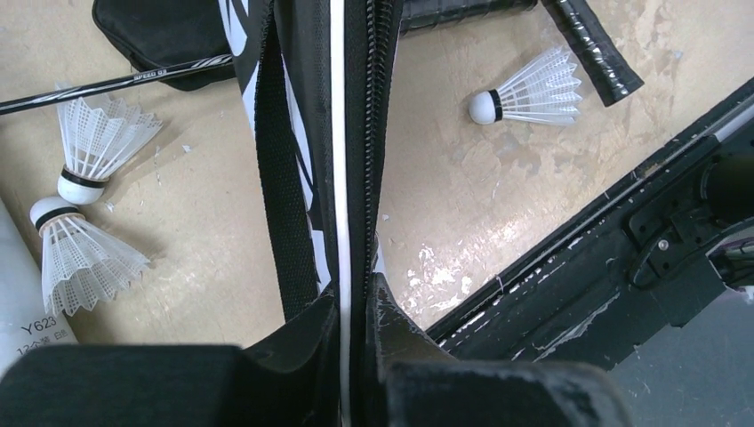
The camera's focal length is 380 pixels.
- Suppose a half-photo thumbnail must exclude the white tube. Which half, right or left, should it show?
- Right
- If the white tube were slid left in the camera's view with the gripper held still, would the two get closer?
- No
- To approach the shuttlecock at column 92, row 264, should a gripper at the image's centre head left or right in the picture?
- Left
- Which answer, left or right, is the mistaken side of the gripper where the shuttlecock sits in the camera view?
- Right
